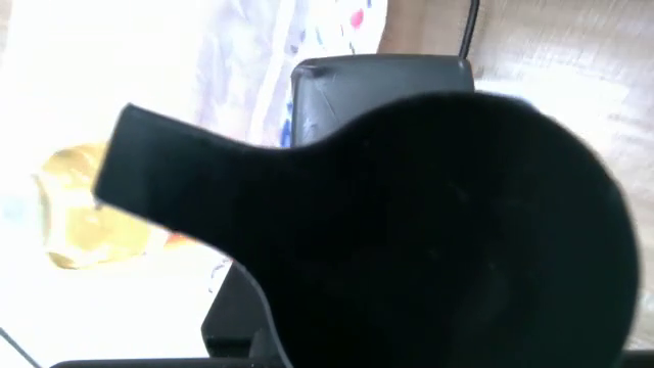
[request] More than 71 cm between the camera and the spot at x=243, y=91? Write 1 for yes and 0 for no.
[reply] 0
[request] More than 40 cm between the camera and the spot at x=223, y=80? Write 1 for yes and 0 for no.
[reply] 0
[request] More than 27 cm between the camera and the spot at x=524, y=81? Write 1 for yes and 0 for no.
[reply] 0
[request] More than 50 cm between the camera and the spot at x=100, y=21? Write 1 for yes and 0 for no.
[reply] 0
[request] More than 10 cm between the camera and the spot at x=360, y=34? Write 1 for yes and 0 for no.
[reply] 1
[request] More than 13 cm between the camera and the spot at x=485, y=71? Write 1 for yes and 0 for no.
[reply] 1
